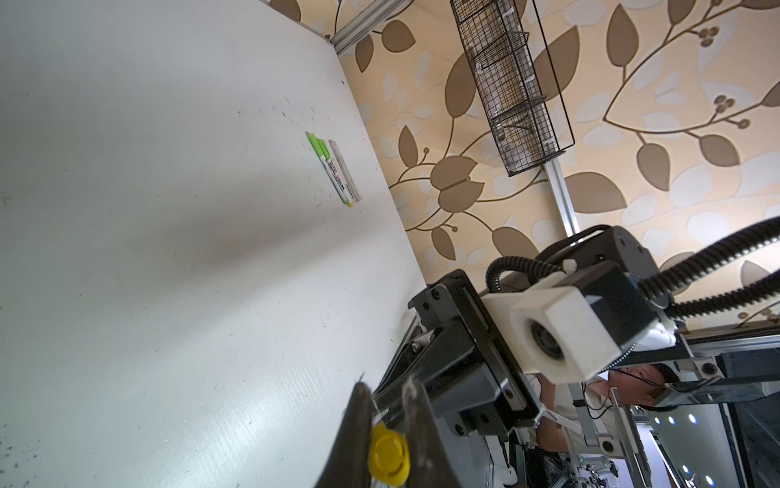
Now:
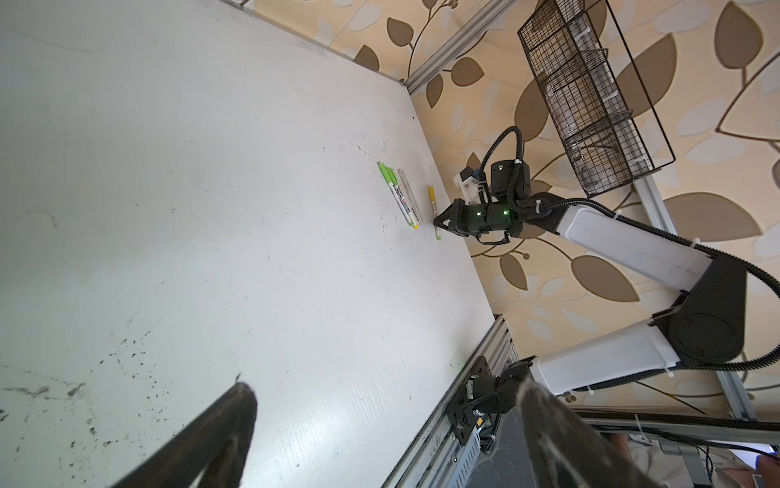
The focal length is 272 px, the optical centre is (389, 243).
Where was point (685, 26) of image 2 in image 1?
[586, 21]
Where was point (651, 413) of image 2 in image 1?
hidden
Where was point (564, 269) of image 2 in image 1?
[486, 239]
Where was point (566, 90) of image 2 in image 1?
[492, 69]
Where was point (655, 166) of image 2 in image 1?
[559, 148]
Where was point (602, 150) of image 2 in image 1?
[520, 131]
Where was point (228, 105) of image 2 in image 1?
[86, 43]
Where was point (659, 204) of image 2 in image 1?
[561, 181]
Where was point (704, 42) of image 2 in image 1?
[599, 39]
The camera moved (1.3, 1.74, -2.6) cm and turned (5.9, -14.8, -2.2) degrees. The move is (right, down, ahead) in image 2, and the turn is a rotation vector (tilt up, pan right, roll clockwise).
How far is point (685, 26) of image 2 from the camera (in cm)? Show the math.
Same point in image 1: (586, 21)
Lens distortion: small, but non-square pixels can throw off triangulation
Depth ≈ 52.3 cm
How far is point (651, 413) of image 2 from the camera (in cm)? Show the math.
Same point in image 1: hidden, so can't triangulate
Depth ≈ 65.0 cm
